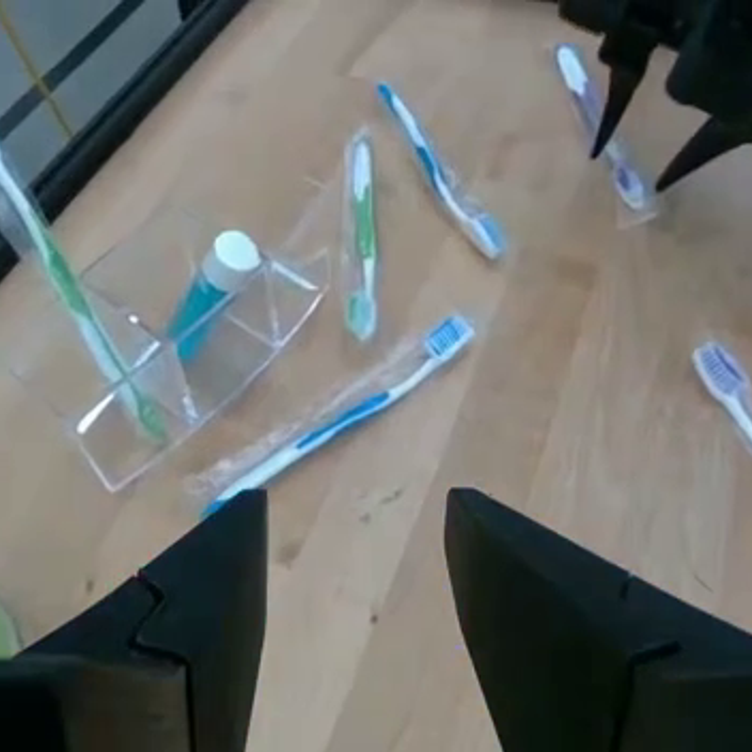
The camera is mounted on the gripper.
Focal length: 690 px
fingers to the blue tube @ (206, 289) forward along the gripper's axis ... 23.9 cm
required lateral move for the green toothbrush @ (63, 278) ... left
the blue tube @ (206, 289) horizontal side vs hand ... left
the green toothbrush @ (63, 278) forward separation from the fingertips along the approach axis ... 23.0 cm
